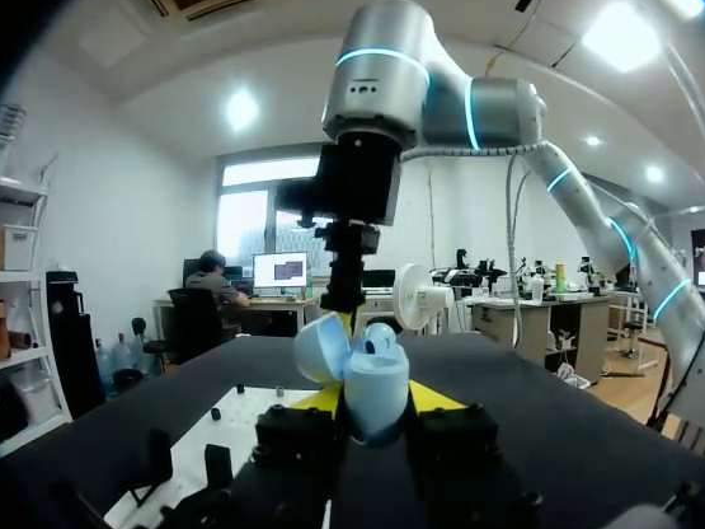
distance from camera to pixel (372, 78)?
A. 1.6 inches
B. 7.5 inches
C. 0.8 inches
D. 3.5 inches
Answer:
B
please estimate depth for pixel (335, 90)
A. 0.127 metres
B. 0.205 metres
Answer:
B
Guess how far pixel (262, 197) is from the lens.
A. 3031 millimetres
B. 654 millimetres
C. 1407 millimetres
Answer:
A
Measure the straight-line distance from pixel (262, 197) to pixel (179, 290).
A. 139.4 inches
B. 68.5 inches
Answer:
B
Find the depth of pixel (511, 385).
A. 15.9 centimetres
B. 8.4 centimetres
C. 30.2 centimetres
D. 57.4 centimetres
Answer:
C
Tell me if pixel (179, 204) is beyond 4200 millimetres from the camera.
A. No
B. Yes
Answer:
A
